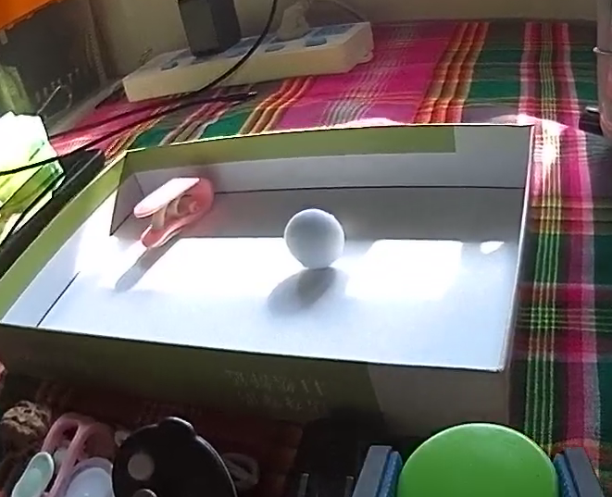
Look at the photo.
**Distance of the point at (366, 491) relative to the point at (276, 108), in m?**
approximately 0.356m

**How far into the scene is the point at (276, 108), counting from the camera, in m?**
approximately 0.420m

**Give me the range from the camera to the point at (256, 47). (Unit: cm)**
approximately 48.3cm

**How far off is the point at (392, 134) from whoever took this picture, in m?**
approximately 0.269m

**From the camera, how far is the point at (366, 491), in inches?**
approximately 3.9in

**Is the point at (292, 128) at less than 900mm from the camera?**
yes

